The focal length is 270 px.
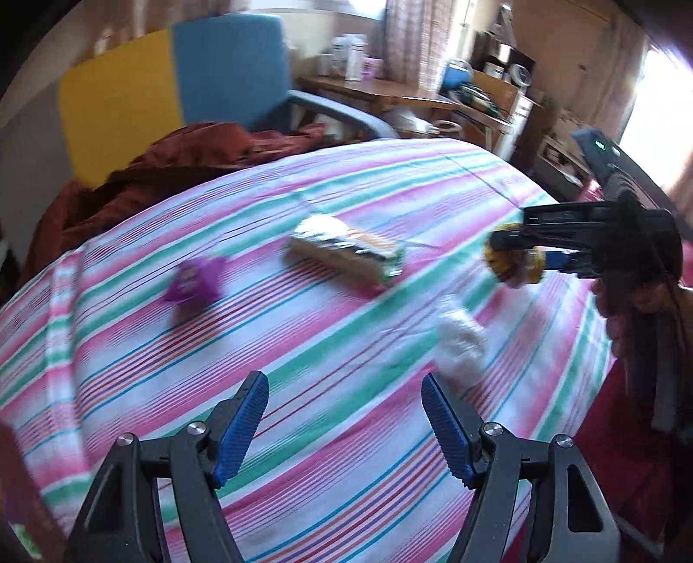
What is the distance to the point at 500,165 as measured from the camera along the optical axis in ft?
1.588

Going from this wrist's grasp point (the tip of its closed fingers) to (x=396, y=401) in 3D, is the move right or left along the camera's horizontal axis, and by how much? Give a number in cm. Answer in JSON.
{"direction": "right", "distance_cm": 3.6}

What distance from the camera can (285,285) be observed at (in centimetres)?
22.5

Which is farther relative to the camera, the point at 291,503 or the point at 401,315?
the point at 401,315

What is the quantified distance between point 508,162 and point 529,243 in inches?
93.76

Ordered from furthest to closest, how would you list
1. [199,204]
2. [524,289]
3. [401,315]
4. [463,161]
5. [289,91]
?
[289,91]
[463,161]
[199,204]
[524,289]
[401,315]

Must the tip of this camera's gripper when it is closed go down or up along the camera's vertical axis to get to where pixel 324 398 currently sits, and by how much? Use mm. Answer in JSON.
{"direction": "down", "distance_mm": 29}

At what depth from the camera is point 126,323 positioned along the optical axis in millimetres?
179

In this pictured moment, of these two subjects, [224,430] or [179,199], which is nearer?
[224,430]

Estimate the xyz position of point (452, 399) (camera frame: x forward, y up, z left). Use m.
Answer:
(0.091, -0.037, -0.041)

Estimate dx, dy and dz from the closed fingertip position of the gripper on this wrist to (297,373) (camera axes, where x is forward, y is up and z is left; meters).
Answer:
(0.050, -0.015, 0.033)

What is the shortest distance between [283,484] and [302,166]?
37.7 cm

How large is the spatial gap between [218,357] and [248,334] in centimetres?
2.9

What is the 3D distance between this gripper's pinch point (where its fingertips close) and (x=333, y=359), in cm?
6.1

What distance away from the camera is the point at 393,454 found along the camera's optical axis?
151 mm

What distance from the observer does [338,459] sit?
0.483 ft

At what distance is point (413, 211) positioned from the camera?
0.311 m

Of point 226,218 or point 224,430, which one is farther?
point 226,218

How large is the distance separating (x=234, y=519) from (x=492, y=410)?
0.652ft

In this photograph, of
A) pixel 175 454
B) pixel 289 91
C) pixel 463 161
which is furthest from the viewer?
pixel 289 91

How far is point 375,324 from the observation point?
0.696ft

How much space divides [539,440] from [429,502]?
111 millimetres

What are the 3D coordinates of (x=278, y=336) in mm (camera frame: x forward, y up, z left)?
(196, -25, 50)

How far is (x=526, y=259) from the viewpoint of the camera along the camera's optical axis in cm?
20.1

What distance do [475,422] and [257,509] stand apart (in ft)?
0.451

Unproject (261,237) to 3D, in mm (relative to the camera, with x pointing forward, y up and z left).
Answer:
(256, 67, 85)

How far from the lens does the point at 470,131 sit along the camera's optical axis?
1.479 meters
